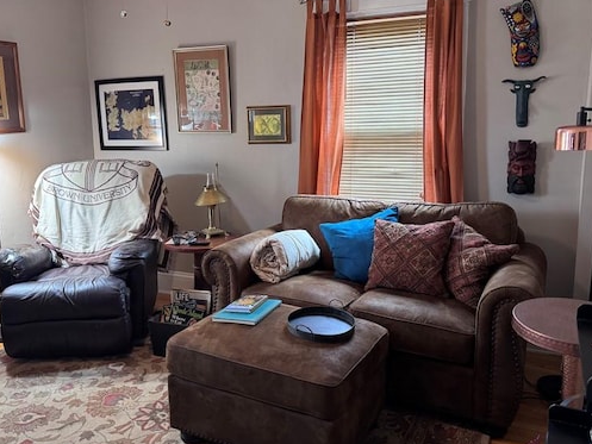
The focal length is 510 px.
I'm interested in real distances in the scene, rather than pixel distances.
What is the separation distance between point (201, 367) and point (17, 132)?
2.66 m

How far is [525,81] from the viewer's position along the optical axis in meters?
2.97

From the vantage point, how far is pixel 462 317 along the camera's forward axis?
2391mm

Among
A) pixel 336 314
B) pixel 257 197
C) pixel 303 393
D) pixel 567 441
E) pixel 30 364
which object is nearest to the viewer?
pixel 567 441

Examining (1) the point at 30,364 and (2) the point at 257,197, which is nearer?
(1) the point at 30,364

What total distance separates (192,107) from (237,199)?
81cm

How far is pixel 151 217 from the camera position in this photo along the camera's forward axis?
3.49 metres

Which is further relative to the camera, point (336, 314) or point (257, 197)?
point (257, 197)

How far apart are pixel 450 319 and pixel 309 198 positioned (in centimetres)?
134

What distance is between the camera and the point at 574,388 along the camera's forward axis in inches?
81.0

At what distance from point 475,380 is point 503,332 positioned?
27 centimetres

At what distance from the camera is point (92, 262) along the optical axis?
3.42 meters

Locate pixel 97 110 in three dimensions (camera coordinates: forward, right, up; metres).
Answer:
(4.34, -1.73, 0.97)

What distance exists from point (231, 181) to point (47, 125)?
1.54 m

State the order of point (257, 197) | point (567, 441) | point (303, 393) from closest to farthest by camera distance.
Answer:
1. point (567, 441)
2. point (303, 393)
3. point (257, 197)

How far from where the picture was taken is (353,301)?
2.65 m

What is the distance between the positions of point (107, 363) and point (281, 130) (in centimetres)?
194

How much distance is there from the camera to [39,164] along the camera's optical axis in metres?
3.94

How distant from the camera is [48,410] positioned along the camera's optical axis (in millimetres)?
2554

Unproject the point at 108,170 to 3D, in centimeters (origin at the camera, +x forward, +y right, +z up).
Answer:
(360, -134, 37)

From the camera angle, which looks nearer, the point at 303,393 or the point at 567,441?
the point at 567,441

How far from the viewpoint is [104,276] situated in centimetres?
310

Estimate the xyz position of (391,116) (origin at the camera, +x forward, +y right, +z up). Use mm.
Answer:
(3359, 628, 702)
